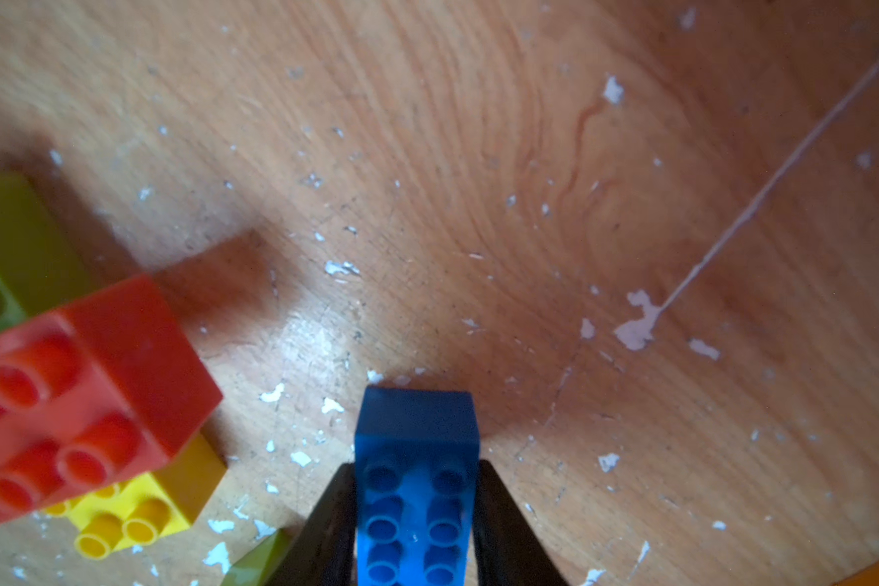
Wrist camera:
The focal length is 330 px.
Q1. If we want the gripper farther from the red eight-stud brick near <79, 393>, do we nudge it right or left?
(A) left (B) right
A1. (B) right

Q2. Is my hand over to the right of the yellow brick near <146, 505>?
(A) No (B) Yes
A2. (B) Yes

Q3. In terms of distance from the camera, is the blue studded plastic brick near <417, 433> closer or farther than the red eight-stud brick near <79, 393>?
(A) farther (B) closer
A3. (A) farther

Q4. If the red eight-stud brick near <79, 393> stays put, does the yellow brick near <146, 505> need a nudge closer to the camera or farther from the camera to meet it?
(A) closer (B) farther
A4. (A) closer

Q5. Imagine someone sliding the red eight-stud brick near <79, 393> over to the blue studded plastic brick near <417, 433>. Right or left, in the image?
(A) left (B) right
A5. (B) right

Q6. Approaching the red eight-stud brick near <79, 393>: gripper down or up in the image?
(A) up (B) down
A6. (A) up

